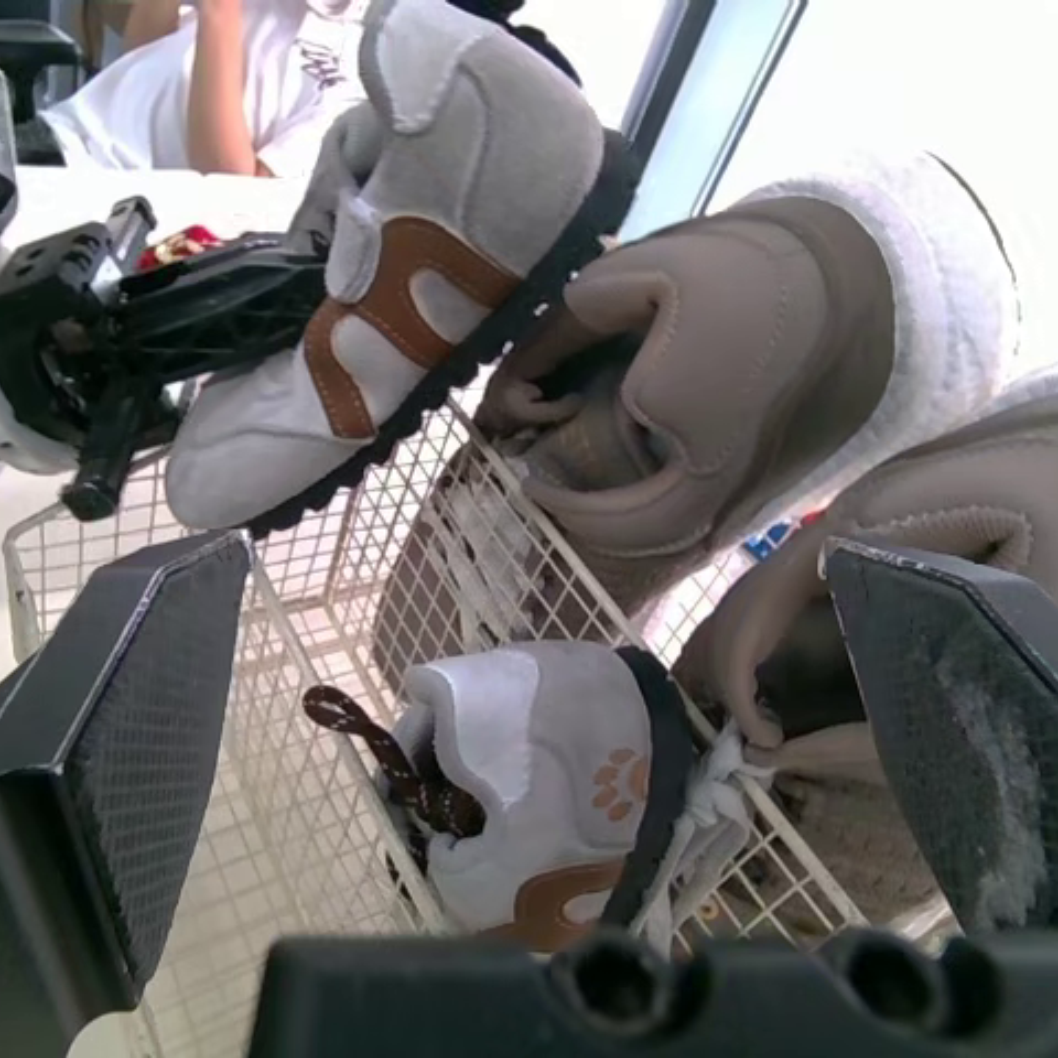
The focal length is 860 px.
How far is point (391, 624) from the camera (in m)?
0.361
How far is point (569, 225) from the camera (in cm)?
21.7
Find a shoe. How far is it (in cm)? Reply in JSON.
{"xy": [463, 192], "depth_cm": 20.7}
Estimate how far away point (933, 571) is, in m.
0.083
